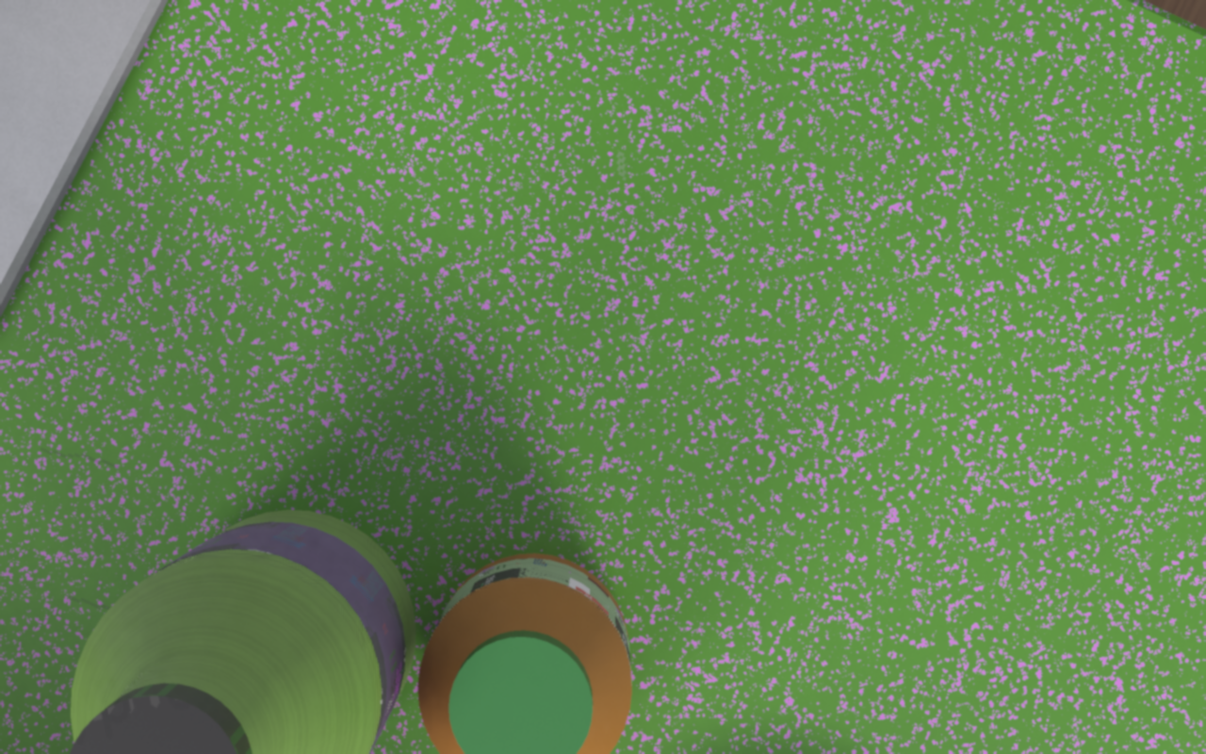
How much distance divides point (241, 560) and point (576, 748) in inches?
3.32

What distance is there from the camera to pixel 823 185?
2.443 feet

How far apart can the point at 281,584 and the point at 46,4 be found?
19.4 centimetres

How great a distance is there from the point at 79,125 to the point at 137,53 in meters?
0.023

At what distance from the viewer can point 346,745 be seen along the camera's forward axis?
1.965ft

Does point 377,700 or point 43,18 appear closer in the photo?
point 377,700

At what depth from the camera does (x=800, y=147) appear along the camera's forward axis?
0.744 meters

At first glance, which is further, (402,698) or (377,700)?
(402,698)

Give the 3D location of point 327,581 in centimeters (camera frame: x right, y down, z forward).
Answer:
(-5.7, 4.2, 63.2)

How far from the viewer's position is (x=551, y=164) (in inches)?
29.31

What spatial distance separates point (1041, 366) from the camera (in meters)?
0.746

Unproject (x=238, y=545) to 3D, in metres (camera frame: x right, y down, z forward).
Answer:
(-0.076, 0.035, 0.641)

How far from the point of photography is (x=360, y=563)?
2.277 ft

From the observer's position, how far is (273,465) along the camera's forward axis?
74.7cm

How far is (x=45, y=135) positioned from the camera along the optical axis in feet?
2.403

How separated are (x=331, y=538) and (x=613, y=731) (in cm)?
8.1
